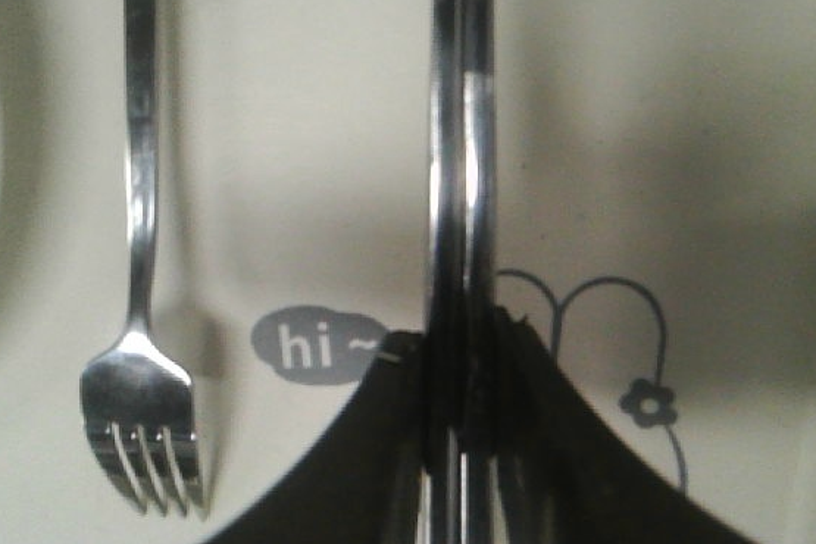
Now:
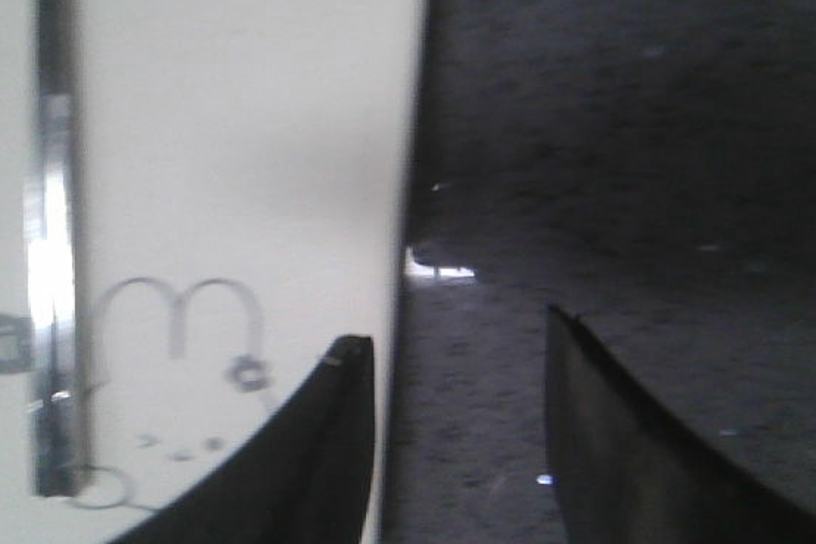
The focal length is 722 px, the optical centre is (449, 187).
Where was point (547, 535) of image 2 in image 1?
out of view
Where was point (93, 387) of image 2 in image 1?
hidden
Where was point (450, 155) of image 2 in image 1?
out of view
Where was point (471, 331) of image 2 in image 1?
out of view
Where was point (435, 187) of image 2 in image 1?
out of view
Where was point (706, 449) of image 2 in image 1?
on the gripper
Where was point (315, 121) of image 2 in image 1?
[776, 72]
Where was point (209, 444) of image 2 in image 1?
hidden
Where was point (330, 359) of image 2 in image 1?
on the gripper
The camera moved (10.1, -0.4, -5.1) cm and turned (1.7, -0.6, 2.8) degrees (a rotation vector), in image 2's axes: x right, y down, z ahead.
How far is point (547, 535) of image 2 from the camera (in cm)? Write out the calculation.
In image 1: out of view, so can't triangulate
Depth by eye ≈ 21.0 cm
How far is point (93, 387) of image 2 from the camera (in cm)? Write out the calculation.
In image 1: hidden, so can't triangulate
Depth by eye ≈ 21.0 cm
